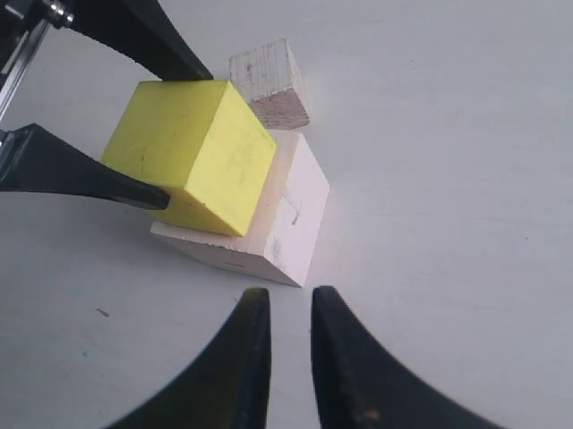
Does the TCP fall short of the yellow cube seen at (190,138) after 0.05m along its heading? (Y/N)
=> Y
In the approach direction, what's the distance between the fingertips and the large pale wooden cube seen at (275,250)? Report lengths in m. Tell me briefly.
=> 0.131m along the approach axis.
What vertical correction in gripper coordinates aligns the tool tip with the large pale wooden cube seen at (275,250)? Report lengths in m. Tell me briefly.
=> Move 0.046m down.
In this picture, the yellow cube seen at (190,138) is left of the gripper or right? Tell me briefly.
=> Left, I think.
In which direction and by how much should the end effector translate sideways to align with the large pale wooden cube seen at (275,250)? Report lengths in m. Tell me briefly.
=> About 0.006m to the left.
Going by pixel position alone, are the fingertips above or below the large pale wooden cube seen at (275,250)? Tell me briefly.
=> In the photo, the fingertips are below the large pale wooden cube seen at (275,250).
